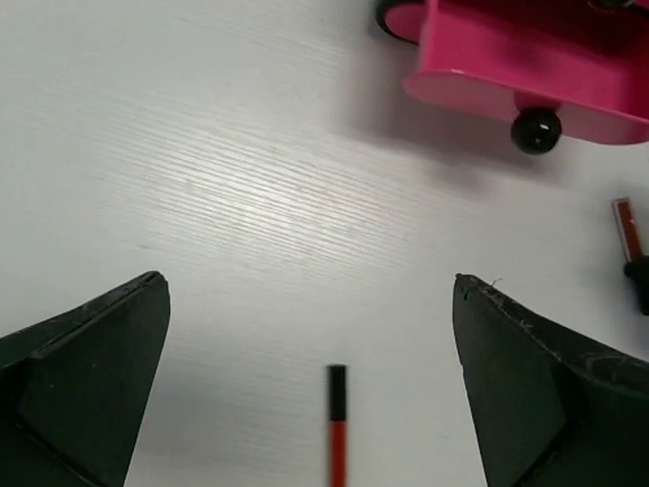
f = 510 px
Query: I want to know how far point 121,128 is from the camera.
Result: 35cm
Query: 6cm: is point 82,451 farther than that from the camera? Return a boolean.
Result: true
Query: camera distance: point 536,435 less than point 392,284? Return a boolean.
Result: true
Query: How far into the scene is point 506,452, counting from the camera?
Result: 11cm
Query: What's the distance to point 126,22 from the camera position?
Result: 35cm
